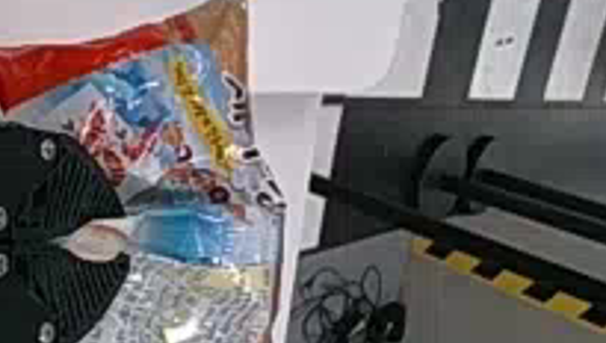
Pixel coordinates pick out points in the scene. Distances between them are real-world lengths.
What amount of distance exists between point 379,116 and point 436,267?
641 millimetres

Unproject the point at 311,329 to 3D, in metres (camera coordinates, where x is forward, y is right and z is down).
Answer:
(1.944, 0.027, 0.489)

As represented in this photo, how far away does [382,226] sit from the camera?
209.7 cm

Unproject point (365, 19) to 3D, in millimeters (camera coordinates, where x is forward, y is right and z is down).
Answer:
(462, 44, -106)

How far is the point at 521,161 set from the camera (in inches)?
113.56

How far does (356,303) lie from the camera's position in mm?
2095

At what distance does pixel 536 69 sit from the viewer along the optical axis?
269.2 centimetres

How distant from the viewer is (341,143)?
179.9 cm

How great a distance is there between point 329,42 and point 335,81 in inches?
1.13

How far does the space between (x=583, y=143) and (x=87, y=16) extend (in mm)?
3629

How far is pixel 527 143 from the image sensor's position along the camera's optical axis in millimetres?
2888

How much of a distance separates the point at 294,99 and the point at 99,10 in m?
0.203

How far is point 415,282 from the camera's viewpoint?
228.1 cm

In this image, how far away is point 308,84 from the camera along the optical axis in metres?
0.438

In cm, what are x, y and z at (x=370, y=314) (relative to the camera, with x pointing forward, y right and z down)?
(216.5, 23.3, 49.4)

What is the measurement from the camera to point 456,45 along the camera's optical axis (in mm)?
2127

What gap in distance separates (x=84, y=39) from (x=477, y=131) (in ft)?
7.447

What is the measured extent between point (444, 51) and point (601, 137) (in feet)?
6.990
